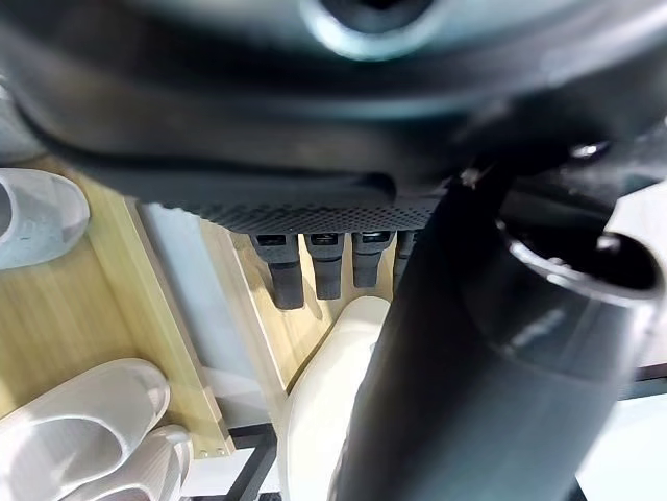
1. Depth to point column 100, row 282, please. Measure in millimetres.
395 mm.
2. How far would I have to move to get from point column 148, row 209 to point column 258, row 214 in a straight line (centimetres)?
41.4 cm.
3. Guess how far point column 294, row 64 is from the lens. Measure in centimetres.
4.6 cm.
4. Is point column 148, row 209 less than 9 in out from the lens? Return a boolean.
False
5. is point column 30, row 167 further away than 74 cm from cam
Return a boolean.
False
